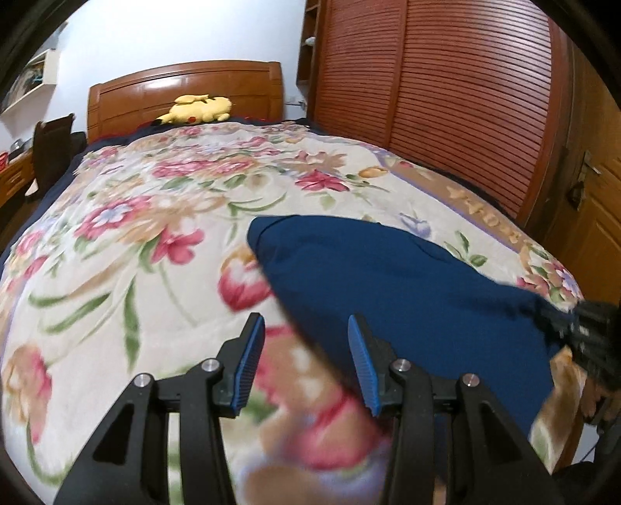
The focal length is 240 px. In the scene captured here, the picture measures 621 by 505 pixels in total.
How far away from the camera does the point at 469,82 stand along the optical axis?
526 mm

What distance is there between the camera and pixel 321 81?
4.133 ft

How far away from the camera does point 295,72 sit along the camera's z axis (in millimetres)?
1528

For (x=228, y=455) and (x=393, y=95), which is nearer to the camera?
(x=228, y=455)

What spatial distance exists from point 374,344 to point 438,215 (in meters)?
0.510

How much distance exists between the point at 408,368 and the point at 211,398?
0.066 metres

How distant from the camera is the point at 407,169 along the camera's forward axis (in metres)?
0.640

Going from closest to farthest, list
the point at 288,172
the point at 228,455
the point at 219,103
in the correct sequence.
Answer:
the point at 228,455
the point at 288,172
the point at 219,103

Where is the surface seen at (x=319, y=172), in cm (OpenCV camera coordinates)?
(3.0, -23.9, 64.2)

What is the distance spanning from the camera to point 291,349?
0.228 meters

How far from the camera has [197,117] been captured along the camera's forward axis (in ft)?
3.728

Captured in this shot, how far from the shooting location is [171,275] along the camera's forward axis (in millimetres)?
291

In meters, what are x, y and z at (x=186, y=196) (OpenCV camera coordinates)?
(-0.280, -0.140, 0.485)

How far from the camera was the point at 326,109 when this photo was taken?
4.308ft

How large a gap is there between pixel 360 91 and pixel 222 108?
0.831 meters

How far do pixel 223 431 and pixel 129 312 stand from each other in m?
0.188

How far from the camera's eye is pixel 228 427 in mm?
154

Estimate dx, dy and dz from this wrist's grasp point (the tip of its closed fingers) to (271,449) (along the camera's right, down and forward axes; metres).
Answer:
(-0.030, 0.118, 0.012)

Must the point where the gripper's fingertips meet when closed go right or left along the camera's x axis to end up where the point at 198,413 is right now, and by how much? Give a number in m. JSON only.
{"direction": "left", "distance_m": 0.031}

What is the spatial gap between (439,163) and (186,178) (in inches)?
35.12

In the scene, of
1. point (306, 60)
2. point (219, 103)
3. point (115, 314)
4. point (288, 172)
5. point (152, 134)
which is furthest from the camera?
point (306, 60)

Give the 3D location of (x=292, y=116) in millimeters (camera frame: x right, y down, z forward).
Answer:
(-134, -1188, 1753)

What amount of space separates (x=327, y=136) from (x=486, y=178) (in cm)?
66.2

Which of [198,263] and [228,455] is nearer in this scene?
[228,455]

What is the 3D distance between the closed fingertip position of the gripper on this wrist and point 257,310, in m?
0.149

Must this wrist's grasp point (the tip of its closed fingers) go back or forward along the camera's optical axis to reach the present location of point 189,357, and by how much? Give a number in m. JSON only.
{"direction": "forward", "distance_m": 0.073}
